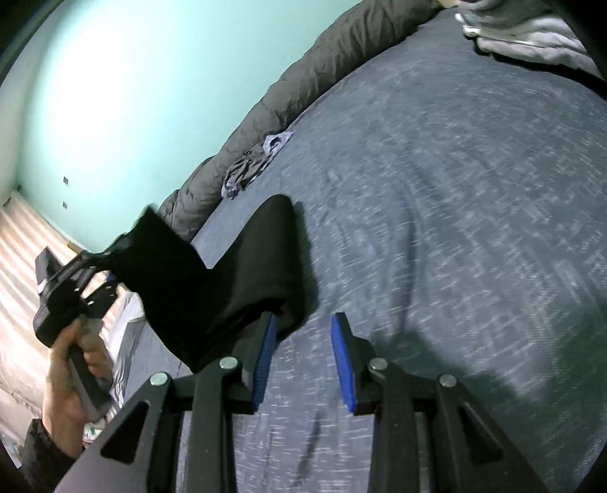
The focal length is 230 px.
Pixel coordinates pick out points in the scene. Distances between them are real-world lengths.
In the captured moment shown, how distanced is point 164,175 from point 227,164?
2.035 ft

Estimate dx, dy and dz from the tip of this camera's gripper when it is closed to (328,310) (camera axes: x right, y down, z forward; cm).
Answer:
(2.4, 0.9, 8.3)

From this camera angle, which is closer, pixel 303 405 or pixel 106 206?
pixel 303 405

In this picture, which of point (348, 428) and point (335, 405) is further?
point (335, 405)

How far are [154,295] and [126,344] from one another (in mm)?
1002

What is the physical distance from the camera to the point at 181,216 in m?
0.903

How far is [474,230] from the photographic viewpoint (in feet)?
0.458

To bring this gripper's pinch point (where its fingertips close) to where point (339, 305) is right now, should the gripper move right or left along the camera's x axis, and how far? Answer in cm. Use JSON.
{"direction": "right", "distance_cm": 3.3}

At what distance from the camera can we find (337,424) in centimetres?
14.3

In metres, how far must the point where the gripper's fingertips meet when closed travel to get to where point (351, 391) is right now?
0.061

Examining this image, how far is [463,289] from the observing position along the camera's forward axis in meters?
0.130

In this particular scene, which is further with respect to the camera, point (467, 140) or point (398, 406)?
point (467, 140)

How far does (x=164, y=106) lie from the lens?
83.1 centimetres

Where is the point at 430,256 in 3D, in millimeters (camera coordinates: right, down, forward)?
(99, -4, 162)

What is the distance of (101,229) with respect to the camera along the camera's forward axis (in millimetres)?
1298

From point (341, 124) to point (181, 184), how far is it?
41.87 inches

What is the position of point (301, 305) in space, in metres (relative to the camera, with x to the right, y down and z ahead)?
(0.000, 0.044, 0.231)

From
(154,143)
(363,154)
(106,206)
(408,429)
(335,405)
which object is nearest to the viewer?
(408,429)

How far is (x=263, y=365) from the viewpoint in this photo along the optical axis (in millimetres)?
87

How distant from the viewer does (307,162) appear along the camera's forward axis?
0.442 metres

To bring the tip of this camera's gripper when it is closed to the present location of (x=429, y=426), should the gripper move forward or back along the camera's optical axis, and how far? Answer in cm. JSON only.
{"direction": "back", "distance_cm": 7.1}

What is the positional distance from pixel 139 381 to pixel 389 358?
0.935 m

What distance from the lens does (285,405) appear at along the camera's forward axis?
7.50 inches

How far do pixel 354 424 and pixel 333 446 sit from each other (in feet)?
0.081

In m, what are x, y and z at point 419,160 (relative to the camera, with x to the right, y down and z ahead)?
(0.126, -0.108, 0.213)

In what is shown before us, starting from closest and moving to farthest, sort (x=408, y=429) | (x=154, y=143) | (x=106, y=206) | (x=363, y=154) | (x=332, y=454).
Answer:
(x=408, y=429), (x=332, y=454), (x=363, y=154), (x=154, y=143), (x=106, y=206)

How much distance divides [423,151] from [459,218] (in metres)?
0.108
